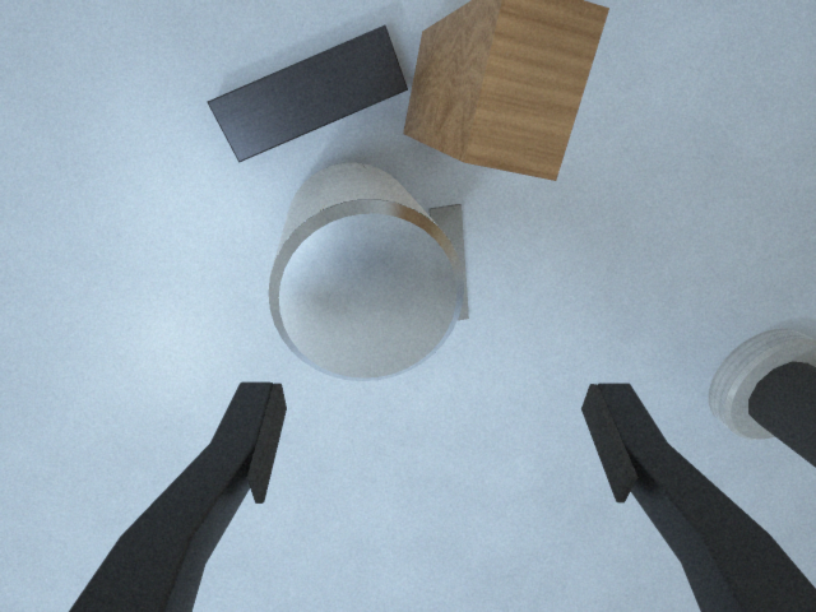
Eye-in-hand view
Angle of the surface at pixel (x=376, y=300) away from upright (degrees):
90
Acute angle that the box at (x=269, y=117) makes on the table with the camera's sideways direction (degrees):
21
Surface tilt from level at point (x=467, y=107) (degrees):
90
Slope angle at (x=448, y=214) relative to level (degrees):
1
